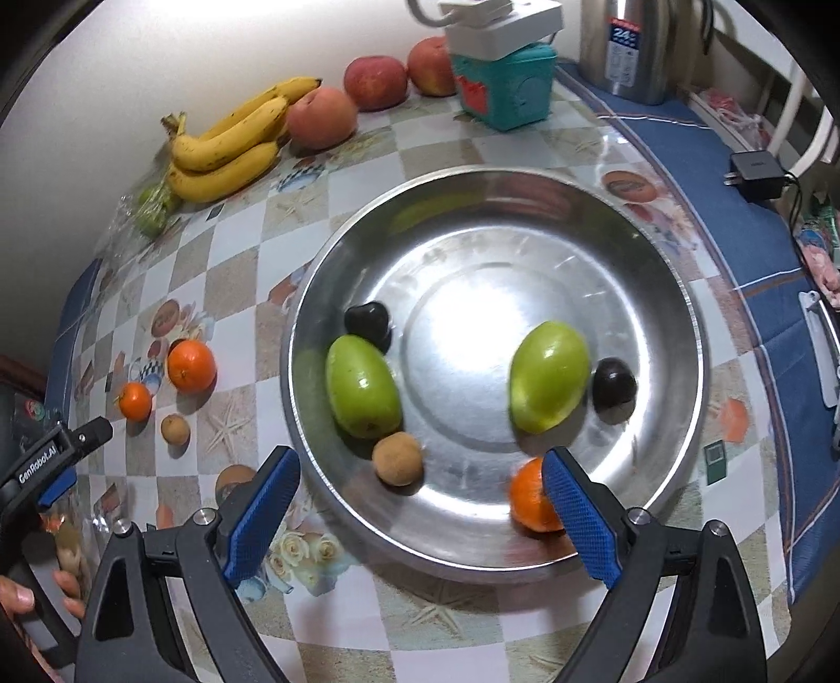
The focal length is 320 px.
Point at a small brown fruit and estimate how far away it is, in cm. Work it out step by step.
Location: (398, 456)
Edge pixels: (388, 436), (408, 484)
Span in pixels = √((408 − 388)² + (484 − 436)²) = 52 px
Real span ≈ 2.6 cm
Distance from the camera = focal length × real span / span in pixels = 320 × 2.6 / 52 = 16.0 cm
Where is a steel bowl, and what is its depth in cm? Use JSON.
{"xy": [471, 255], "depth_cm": 19.8}
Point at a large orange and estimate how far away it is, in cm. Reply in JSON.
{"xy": [190, 366], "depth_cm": 18.5}
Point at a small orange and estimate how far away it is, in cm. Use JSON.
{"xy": [532, 508], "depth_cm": 12.4}
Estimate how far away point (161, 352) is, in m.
0.238
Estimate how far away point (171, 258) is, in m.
0.277
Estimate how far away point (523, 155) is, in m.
0.220
